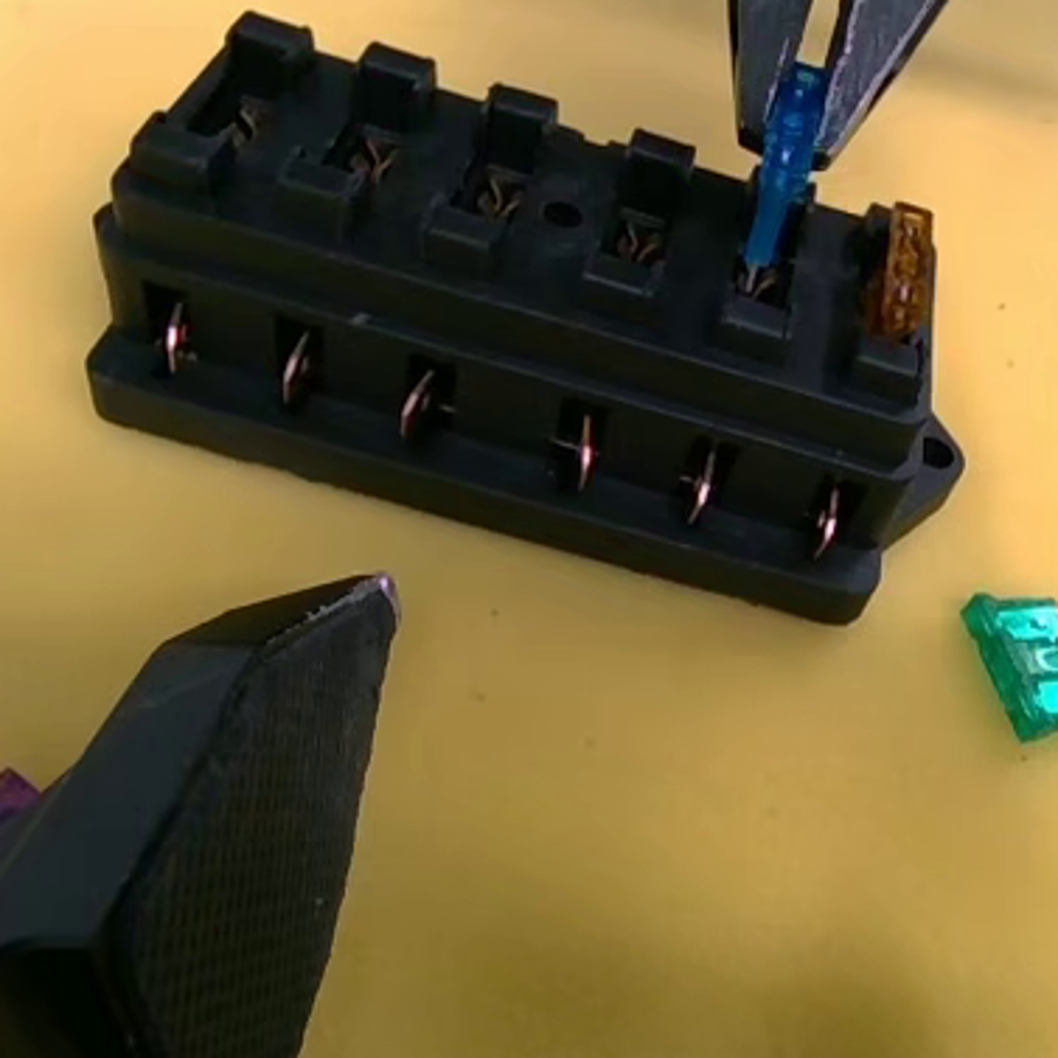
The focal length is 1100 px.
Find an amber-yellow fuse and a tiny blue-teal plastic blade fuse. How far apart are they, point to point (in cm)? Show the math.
Amber-yellow fuse: at (905, 270), depth ≈ 12.3 cm
Tiny blue-teal plastic blade fuse: at (787, 122), depth ≈ 10.9 cm
Difference in the image plane ≈ 1.9 cm
Depth difference = 12.3 − 10.9 = 1.4 cm
Distance = √(difference in the image plane² + depth difference²) = √(1.9² + 1.4²) = 2.4 cm
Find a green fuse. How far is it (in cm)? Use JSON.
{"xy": [1053, 666], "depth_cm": 12.6}
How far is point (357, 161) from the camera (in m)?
0.13
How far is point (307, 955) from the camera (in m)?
0.08
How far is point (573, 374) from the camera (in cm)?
12.1
